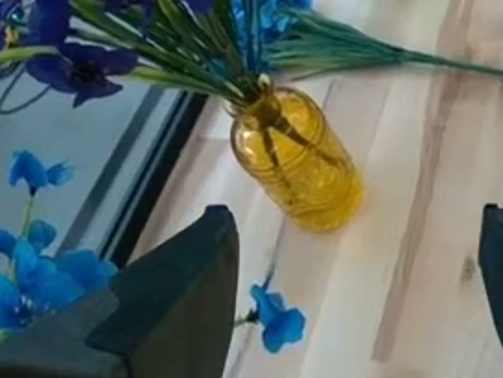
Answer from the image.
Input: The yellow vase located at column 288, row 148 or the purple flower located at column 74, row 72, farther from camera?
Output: The yellow vase.
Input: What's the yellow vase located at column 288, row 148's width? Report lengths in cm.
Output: ~6.0 centimeters.
